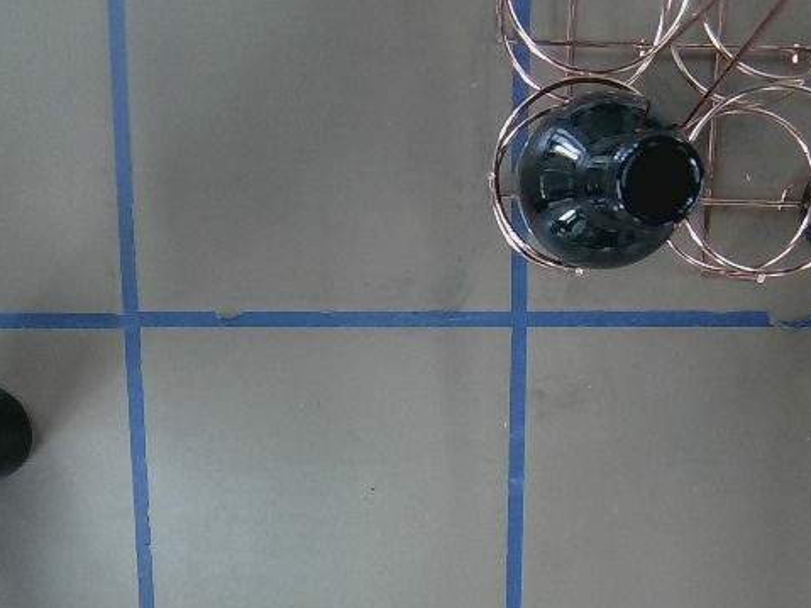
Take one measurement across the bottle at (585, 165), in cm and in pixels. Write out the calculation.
Real size ≈ 7.0 cm
Endpoints: (540, 121), (663, 243)
Size in the image = √((663 − 540)² + (243 − 121)²) = 173 px
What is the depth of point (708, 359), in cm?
48.4
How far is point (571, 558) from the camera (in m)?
0.51
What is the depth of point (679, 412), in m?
0.49
